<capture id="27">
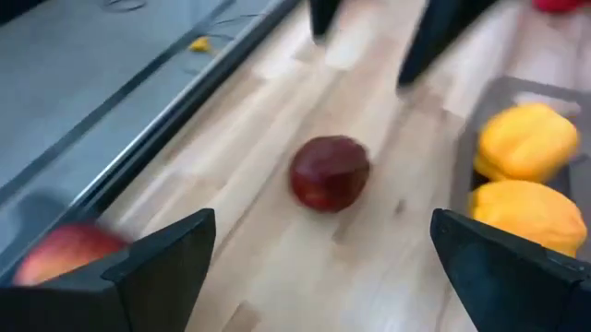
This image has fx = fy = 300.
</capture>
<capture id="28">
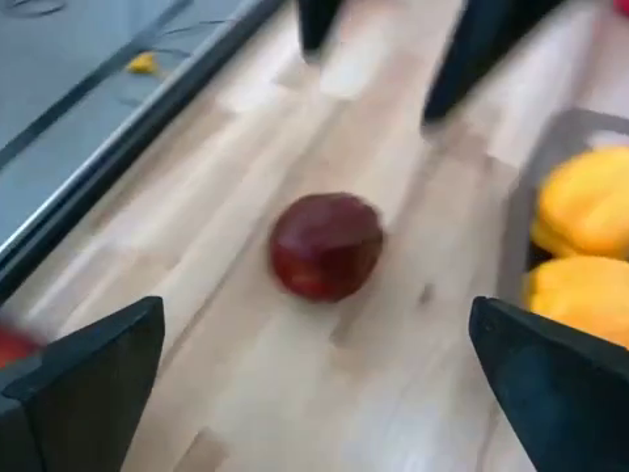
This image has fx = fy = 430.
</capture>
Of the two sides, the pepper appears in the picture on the right.
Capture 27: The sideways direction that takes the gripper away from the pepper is left.
